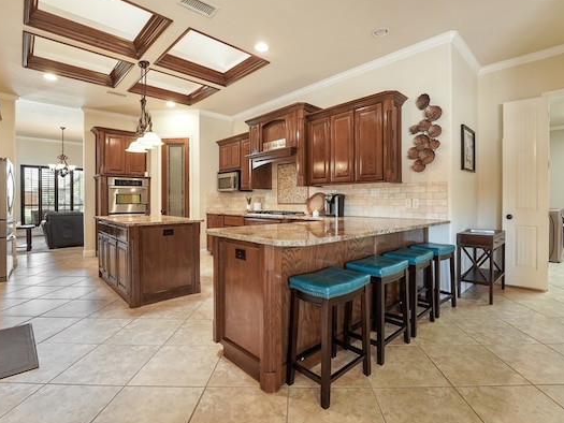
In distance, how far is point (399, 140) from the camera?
3605 mm

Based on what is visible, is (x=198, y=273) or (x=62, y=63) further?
(x=62, y=63)

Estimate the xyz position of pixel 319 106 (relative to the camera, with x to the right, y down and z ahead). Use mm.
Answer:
(597, -1638, 4733)

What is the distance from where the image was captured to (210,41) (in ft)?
13.5

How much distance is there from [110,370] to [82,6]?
3623mm

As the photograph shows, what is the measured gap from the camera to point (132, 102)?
5.81 meters

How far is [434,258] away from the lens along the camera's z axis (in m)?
2.82

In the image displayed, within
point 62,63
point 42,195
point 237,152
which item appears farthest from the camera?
point 42,195

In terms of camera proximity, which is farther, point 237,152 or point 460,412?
point 237,152

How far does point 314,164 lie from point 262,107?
85.7 inches

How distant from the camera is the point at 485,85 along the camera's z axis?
3.94 meters

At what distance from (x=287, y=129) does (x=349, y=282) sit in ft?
10.7

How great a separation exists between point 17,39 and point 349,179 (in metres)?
4.21

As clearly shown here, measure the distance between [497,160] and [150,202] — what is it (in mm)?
6193

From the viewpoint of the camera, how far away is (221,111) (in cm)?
630

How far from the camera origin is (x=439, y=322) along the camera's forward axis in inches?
108

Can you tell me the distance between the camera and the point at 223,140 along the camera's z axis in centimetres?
625

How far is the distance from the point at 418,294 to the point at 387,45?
2887 millimetres

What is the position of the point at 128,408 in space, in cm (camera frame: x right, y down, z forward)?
(-84, 109, 171)

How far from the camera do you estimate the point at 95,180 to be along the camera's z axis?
6244 millimetres

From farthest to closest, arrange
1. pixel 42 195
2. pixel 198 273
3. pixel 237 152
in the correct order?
pixel 42 195, pixel 237 152, pixel 198 273

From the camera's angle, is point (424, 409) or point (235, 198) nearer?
point (424, 409)

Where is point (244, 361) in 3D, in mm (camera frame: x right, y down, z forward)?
(-248, 1004, 2039)
